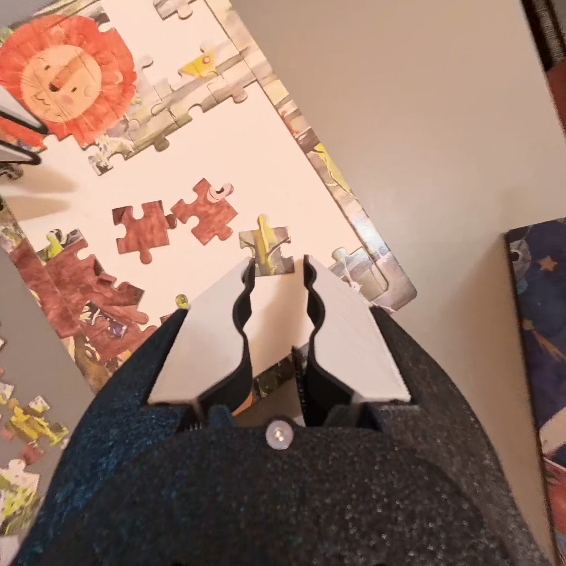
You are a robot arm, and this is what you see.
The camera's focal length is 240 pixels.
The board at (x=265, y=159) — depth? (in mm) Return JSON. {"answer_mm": 162}
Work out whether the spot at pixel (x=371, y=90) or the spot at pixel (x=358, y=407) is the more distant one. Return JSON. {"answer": "spot at pixel (x=371, y=90)"}
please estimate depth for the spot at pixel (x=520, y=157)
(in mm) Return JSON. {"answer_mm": 164}
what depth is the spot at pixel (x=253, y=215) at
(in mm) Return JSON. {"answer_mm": 161}
